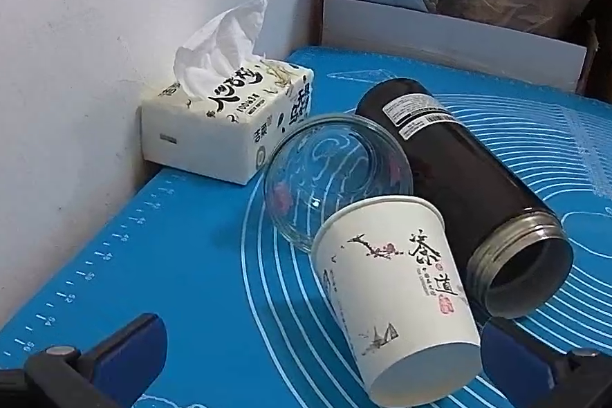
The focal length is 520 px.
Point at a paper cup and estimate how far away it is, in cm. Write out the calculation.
Pixel: (382, 260)
Endpoints: (364, 200), (428, 402)
Size in pixels = √((428 − 364)² + (402 − 200)²) = 212 px
Real size ≈ 9.5 cm
Distance from the camera = focal length × real size ÷ size in pixels = 520 × 9.5 ÷ 212 = 23.3 cm
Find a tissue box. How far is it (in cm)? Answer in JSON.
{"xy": [224, 135], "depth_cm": 33.8}
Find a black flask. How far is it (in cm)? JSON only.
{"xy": [512, 250], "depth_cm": 23.2}
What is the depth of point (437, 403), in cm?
21.7
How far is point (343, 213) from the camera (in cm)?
23.5
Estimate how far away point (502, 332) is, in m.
0.126
